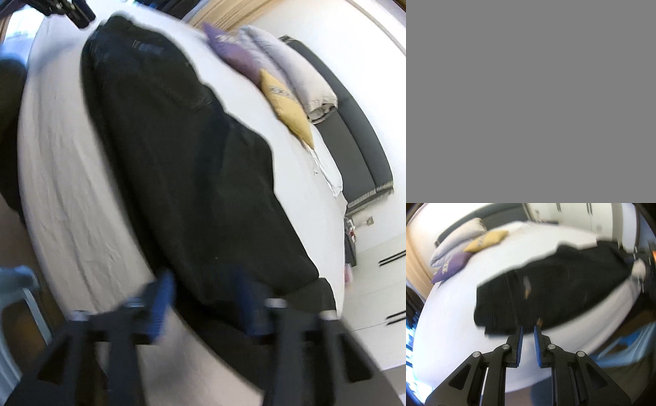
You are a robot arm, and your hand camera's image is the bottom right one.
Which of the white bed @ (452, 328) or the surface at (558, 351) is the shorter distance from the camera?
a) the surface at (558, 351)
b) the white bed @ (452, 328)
a
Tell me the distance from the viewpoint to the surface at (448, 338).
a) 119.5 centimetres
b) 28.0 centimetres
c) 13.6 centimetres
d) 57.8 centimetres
b
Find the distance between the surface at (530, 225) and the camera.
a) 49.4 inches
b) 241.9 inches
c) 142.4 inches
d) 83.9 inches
a
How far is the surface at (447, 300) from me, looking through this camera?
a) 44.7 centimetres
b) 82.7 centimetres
a
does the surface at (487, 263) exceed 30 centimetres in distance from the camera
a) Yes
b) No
a
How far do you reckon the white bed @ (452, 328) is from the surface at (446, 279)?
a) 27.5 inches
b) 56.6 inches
a
